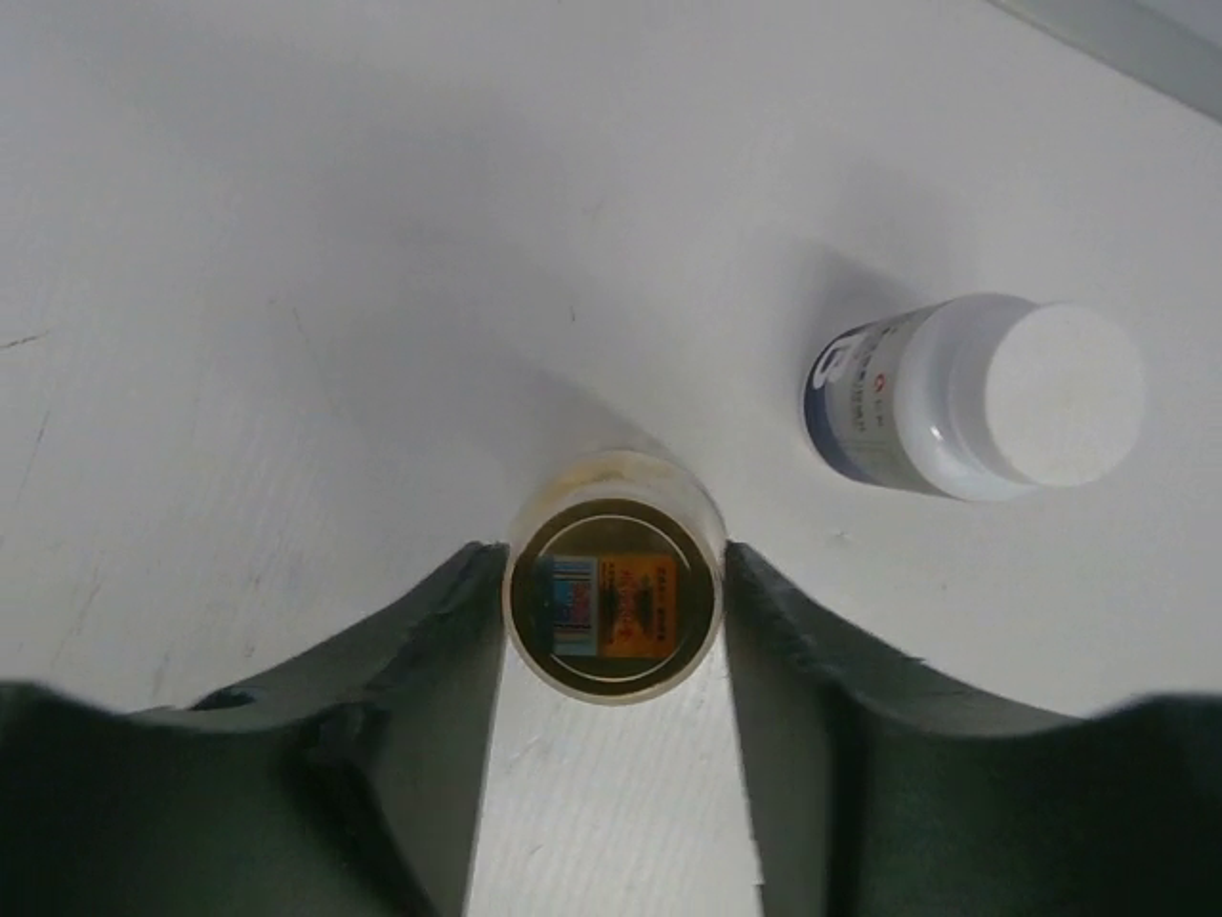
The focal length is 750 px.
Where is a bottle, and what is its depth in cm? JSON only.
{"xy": [986, 396], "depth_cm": 15.1}
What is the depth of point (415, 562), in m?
0.223
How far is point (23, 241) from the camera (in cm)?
20.4
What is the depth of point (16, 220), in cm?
20.3
